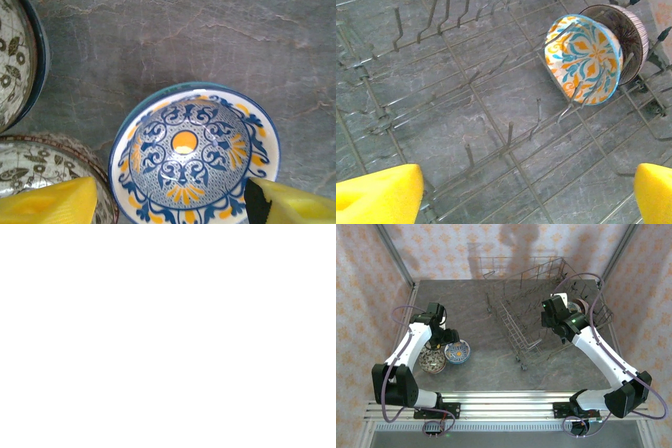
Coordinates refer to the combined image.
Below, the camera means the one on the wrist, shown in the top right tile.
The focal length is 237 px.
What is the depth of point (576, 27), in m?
0.325
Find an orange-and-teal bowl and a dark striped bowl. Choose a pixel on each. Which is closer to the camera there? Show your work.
Orange-and-teal bowl: pixel (583, 59), depth ≈ 35.2 cm
Dark striped bowl: pixel (631, 34), depth ≈ 28.2 cm
Compare the depths: 28.2 < 35.2
Closer: dark striped bowl
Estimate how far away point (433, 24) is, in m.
0.369
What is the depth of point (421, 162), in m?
0.299
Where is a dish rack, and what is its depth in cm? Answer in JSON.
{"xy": [454, 64], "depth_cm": 35.4}
